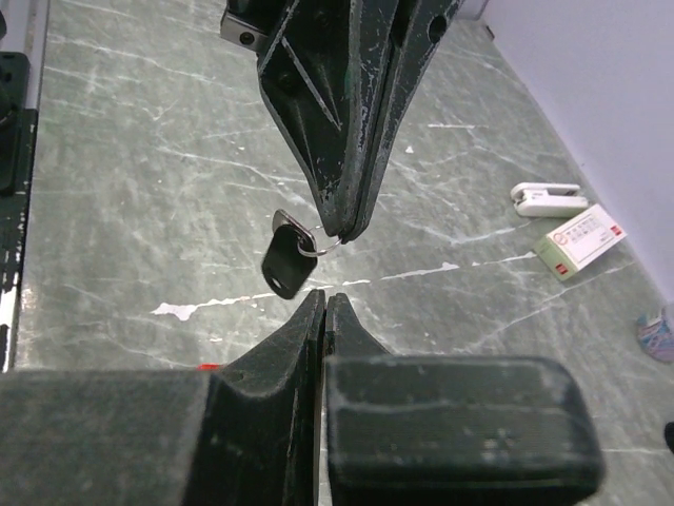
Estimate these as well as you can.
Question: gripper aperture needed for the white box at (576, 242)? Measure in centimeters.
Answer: 5.5 cm wide.

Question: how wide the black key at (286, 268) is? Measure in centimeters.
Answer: Close to 2.1 cm.

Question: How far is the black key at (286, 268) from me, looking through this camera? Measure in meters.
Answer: Maybe 0.173 m.

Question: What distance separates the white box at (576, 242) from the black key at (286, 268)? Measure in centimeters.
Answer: Approximately 44.5 cm.

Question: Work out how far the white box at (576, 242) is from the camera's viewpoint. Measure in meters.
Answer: Estimated at 0.497 m.

